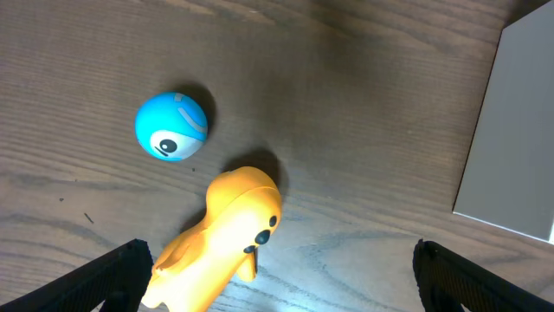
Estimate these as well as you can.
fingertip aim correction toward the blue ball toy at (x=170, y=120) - left: 85 mm, up: 1 mm
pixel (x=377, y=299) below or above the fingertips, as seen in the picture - below
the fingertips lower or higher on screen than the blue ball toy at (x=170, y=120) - lower
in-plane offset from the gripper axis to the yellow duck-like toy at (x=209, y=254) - left: 52 mm, down: 86 mm
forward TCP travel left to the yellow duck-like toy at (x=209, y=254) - 85 mm
